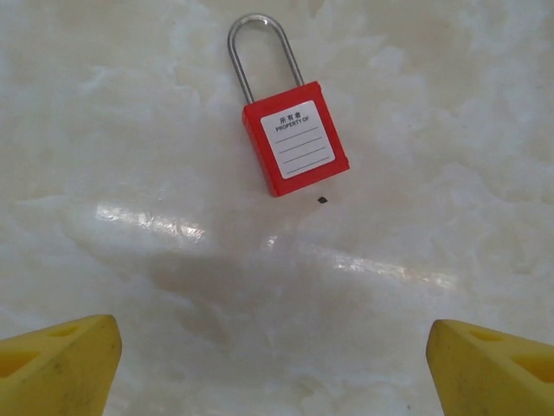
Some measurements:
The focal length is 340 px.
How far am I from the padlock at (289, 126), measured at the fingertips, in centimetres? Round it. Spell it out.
ten centimetres
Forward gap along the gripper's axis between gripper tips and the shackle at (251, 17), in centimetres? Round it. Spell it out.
thirteen centimetres
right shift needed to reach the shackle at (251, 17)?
no
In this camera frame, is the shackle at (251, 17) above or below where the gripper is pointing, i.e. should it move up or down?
up
